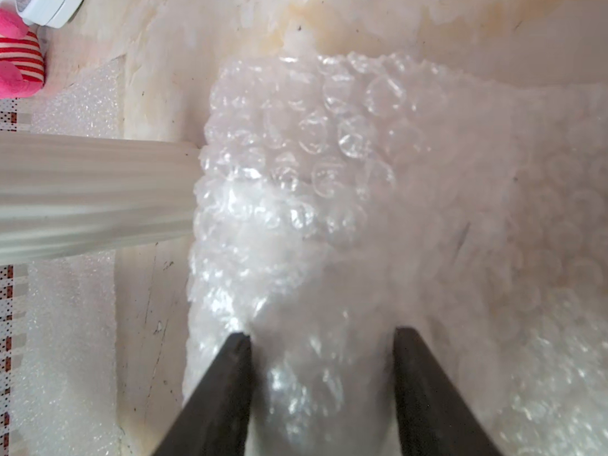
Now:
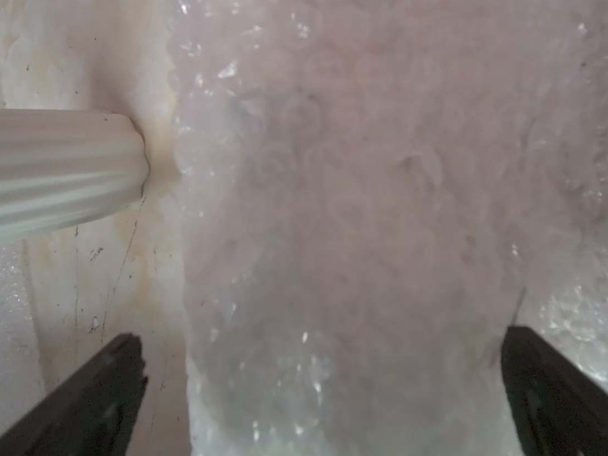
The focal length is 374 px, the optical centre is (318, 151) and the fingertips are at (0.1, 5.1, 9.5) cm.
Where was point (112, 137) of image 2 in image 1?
[189, 171]
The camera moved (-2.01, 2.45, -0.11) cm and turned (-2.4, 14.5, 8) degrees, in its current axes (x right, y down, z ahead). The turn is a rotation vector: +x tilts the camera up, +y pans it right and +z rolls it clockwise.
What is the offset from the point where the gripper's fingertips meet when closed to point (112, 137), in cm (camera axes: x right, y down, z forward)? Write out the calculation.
Match in image 1: (189, 171)
Lens distortion: small
With the camera's turn undone = (189, 171) rotated by (2.4, -14.5, -8) degrees = (75, 184)
Disparity in y = 184 - 137 = 47 px
Pixels from centre = 184 - 151 = 33 px
Depth = (focal length * move down - pixels from centre * move ahead) / disparity = (374 * 2.45 - 33 * (-0.11)) / 47 = (916.3 - (-3.63)) / 47 = 919.93 / 47 = 19.6 cm
Right of the camera = (x - centre x) * depth / focal length = (112 - 318) * 19.6 / 374 = -10.8 cm
Down from the camera = (y - centre y) * depth / focal length = (137 - 151) * 19.6 / 374 = -0.7 cm
Offset = (right, down, depth) - fingertips = (-10.8, -0.7, 19.6) - (0.1, 5.1, 9.5) = (-10.9, -5.8, 10.1) cm
Between the fingers? no
